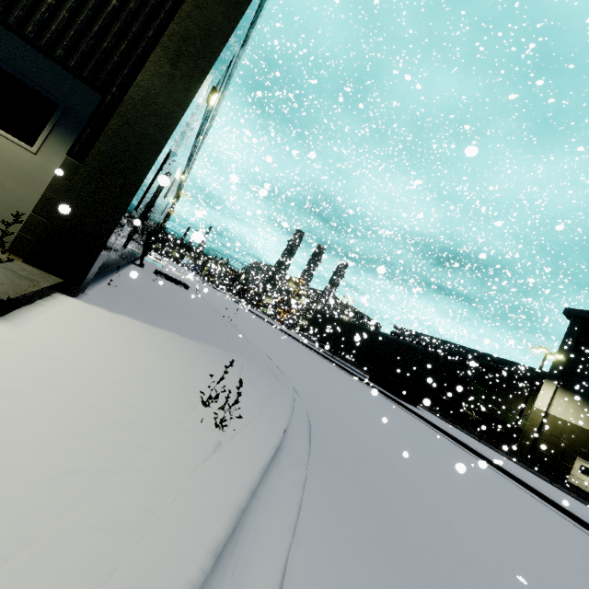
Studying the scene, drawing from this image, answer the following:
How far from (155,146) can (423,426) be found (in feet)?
48.4

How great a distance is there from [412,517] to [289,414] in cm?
188

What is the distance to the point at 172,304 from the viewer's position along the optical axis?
8.41 metres

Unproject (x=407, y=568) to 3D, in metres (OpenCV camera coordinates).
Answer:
(0.95, 2.31, 2.48)

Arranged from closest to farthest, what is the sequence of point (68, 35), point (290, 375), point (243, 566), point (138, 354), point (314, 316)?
point (243, 566), point (138, 354), point (68, 35), point (290, 375), point (314, 316)

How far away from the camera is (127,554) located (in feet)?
3.71

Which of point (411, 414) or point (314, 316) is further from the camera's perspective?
point (314, 316)

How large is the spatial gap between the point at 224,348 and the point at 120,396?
377 cm

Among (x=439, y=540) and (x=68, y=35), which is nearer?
(x=439, y=540)

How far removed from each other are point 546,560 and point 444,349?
4963 centimetres

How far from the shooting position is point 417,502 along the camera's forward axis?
4047mm

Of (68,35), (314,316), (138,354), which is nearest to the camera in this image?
(138,354)

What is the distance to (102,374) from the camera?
8.04 feet

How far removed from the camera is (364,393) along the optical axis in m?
14.5

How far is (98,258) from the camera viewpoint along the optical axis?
4.13 metres

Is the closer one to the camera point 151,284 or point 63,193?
point 63,193

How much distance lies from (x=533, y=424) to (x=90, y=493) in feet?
125

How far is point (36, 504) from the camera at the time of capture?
3.88 ft

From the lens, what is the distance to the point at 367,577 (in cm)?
214

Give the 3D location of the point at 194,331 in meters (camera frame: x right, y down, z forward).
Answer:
(-2.08, 0.78, 6.14)

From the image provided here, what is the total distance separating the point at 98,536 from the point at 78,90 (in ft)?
17.2

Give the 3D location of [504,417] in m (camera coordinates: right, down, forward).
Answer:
(23.25, 13.58, 32.56)

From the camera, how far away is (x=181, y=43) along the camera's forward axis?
4207mm
